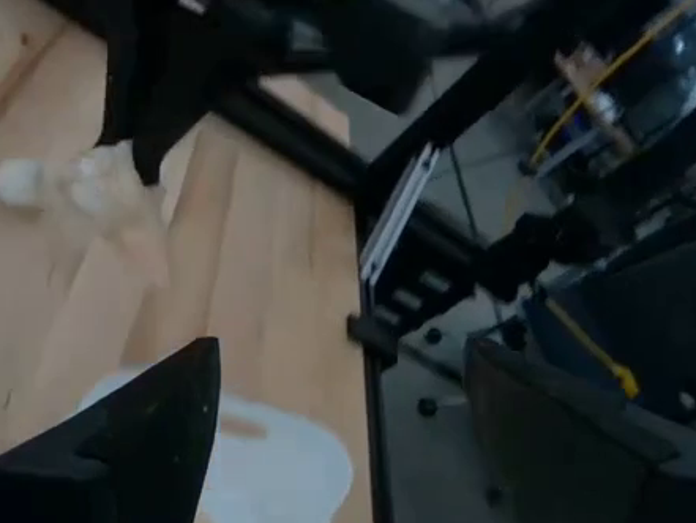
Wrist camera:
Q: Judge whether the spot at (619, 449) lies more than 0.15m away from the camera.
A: No.
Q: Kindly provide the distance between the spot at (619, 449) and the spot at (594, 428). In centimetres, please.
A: Approx. 0.5cm.
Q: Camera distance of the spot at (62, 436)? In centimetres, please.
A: Approx. 6.0cm.
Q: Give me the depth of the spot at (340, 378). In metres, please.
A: Approx. 0.410m.
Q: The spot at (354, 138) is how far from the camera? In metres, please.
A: Approx. 0.630m.
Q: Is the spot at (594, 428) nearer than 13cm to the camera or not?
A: Yes.
